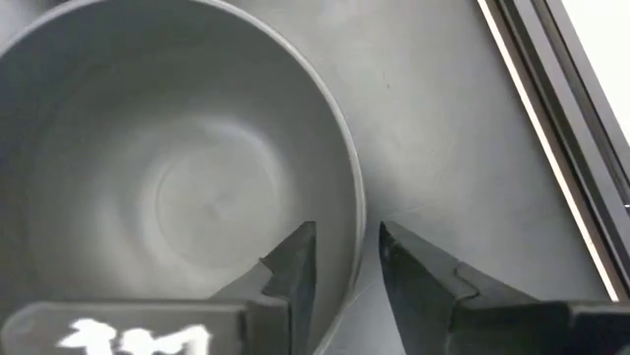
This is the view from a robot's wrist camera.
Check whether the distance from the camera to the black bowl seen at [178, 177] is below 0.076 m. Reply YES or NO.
NO.
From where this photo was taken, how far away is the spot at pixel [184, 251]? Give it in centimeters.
From the viewpoint of this photo, the spot at pixel [184, 251] is 15.9 cm away.
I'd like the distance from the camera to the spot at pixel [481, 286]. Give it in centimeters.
The z-distance from the camera to the spot at pixel [481, 286] is 6.2 cm.
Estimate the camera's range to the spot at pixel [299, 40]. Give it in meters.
Along the camera's viewing axis, the spot at pixel [299, 40] is 0.174 m out.
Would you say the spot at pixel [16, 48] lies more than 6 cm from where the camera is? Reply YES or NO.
YES.
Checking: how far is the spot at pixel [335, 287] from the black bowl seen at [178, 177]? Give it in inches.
Taking depth into account, the spot at pixel [335, 287] and the black bowl seen at [178, 177] are 3.9 in apart.
